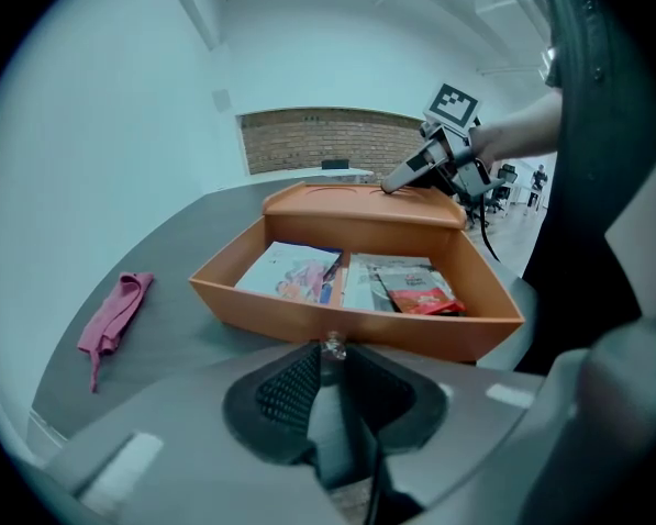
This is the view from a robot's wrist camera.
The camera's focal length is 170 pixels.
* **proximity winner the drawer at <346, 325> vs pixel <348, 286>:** The drawer at <346, 325>.
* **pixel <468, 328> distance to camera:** 3.0 inches.
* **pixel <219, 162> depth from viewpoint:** 43.5 inches.
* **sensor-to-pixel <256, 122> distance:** 51.6 inches.
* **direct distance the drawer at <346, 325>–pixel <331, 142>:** 82.4 inches.
